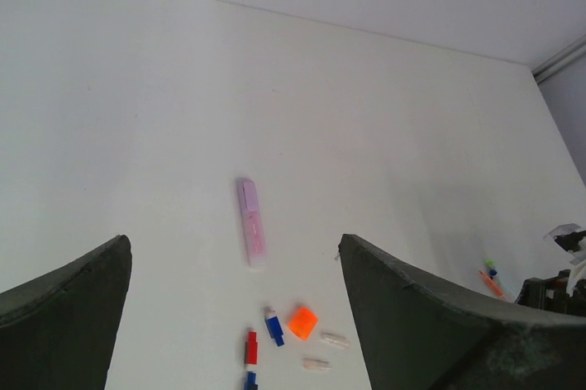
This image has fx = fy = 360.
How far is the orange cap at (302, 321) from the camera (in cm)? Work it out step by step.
Real size ≈ 3.3 cm
Edge pixels: (295, 334), (310, 311)
Size in pixels = √((310 - 295)² + (334 - 311)²) = 27 px
Distance = focal length × real size / size in pixels = 360 × 3.3 / 27 = 44.0 cm
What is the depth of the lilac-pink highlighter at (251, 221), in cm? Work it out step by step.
Real size ≈ 11.8 cm
Edge pixels: (245, 179), (259, 267)
Size in pixels = √((259 - 245)² + (267 - 179)²) = 89 px
Distance = focal length × real size / size in pixels = 360 × 11.8 / 89 = 47.7 cm
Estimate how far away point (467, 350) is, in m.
0.067
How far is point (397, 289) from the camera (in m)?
0.095
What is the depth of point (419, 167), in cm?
59.4
